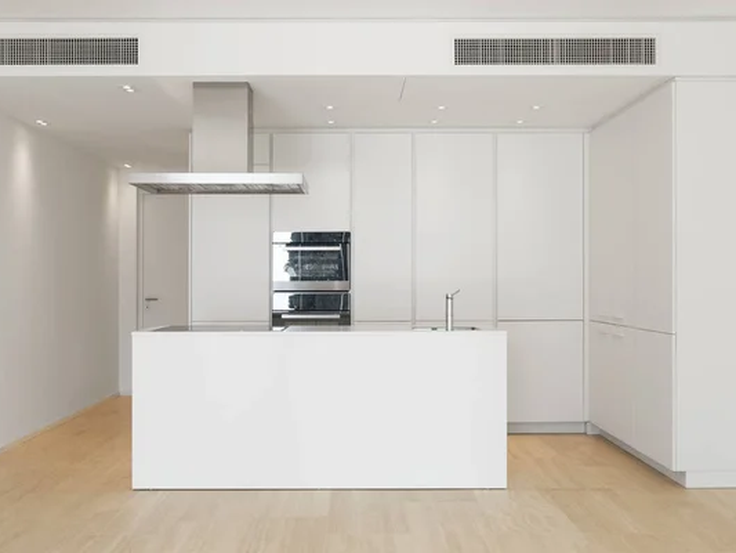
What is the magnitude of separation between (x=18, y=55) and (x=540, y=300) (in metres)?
3.84

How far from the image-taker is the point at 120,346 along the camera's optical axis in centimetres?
775

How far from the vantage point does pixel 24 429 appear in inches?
216

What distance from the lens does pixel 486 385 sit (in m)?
4.18

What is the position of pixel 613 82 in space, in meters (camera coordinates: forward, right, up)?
(4.39, 1.41, 1.12)

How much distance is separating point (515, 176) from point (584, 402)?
179 cm

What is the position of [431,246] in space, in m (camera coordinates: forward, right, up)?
(5.77, 0.48, 0.22)

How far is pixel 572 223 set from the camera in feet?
18.8

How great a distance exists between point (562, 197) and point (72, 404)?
439cm

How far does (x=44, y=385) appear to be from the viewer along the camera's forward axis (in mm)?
5899

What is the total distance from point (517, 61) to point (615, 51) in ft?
1.79

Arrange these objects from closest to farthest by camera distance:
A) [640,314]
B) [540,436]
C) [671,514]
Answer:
[671,514] < [640,314] < [540,436]

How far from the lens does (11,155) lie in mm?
5321

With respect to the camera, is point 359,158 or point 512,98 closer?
point 512,98

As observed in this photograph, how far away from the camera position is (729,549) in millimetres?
3252

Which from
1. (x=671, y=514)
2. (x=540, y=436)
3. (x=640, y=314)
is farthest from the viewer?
(x=540, y=436)

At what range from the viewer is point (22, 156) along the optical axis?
5513 mm

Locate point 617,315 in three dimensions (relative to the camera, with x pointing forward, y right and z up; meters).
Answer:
(5.10, 1.67, -0.26)

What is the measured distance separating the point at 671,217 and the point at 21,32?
376cm

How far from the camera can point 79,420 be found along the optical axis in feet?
20.7

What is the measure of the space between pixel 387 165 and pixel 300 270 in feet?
3.39

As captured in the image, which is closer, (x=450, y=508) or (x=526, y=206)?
(x=450, y=508)

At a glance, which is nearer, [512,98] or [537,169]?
[512,98]
